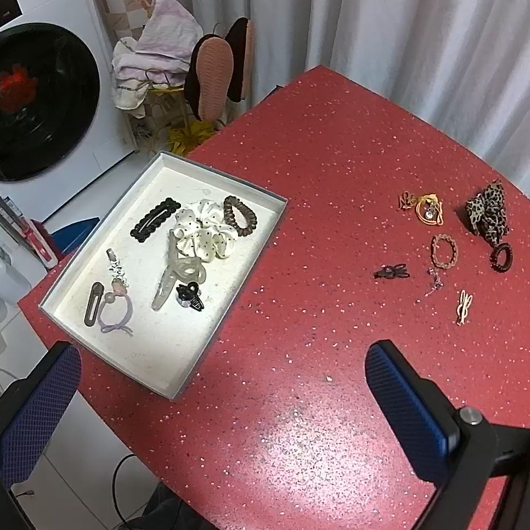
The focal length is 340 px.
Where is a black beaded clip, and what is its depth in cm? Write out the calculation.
Position in the image: (168, 207)
Opposite edges: (134, 237), (174, 200)
Size in the image = √((174 − 134)² + (237 − 200)²) = 54 px
Physical size ≈ 7.9 cm
Distance = focal length × physical size ÷ size in the image = 340 × 7.9 ÷ 54 = 49.7 cm
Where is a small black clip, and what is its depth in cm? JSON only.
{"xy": [98, 286], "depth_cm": 42.7}
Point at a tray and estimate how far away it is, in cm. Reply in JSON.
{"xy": [168, 343], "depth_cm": 39.2}
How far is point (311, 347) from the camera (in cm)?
38.4
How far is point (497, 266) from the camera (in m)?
0.40
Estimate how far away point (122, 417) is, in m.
0.35
